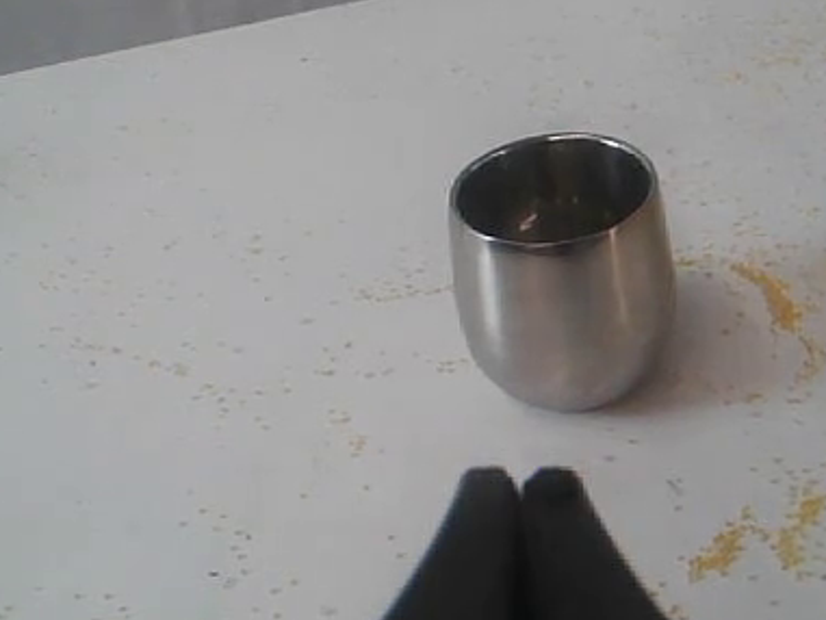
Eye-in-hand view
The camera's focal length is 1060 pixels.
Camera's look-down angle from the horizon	37 deg
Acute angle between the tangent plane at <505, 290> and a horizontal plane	87 deg
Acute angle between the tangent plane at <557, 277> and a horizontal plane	86 deg
